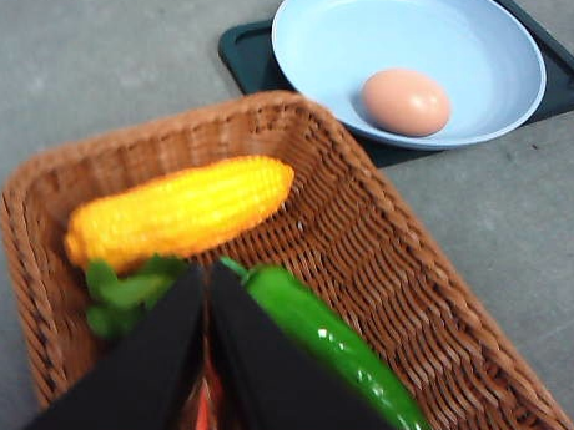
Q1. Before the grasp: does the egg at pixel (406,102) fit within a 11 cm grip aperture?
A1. yes

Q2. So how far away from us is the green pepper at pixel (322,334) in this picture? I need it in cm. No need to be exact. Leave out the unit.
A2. 28

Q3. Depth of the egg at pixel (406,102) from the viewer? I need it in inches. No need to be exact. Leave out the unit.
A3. 15

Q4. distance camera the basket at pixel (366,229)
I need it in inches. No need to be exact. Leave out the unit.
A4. 12

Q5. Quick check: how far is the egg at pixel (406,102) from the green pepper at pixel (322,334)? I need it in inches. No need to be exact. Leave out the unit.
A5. 7

